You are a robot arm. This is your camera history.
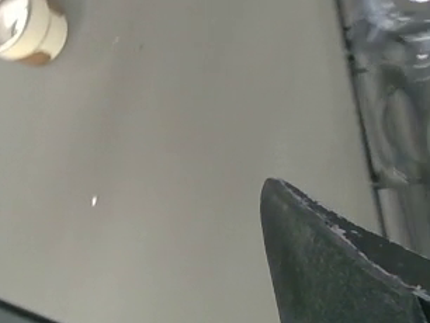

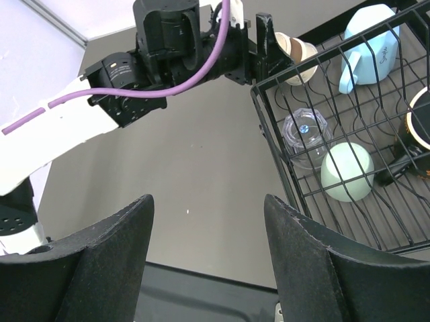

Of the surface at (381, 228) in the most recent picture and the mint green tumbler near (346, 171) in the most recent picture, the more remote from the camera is the surface at (381, 228) in the most recent picture.
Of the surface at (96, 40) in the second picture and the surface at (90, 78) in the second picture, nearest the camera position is the surface at (90, 78) in the second picture.
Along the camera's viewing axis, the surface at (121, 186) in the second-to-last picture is 504 millimetres out.
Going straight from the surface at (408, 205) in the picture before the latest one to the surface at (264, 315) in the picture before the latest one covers 143 millimetres.
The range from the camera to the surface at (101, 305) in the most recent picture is 79 millimetres.
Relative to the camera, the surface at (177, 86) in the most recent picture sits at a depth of 317 millimetres.
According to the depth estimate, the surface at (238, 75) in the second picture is 387 millimetres from the camera.
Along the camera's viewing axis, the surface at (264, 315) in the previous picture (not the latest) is 472 millimetres out.
